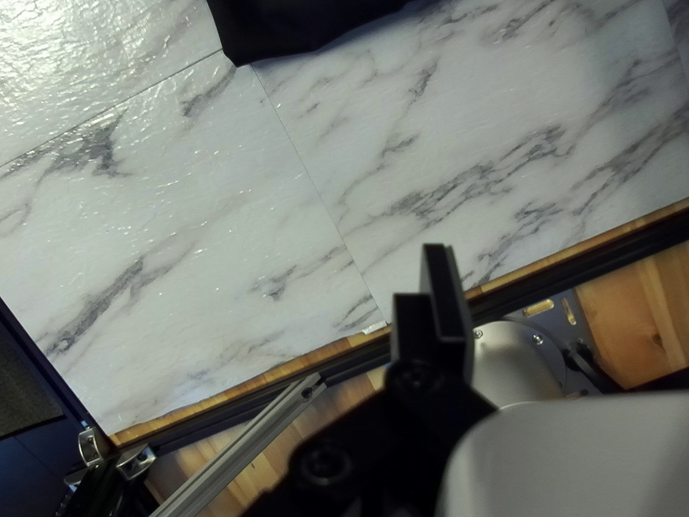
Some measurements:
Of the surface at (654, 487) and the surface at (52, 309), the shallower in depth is the surface at (654, 487).
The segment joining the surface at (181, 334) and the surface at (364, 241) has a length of 19.5cm.
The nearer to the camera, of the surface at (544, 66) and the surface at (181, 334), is the surface at (544, 66).
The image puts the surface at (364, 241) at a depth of 53.9cm.
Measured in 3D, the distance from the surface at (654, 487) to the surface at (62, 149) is 53.8cm.
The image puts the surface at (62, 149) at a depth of 51.8cm.
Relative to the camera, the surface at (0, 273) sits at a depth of 56.1cm.
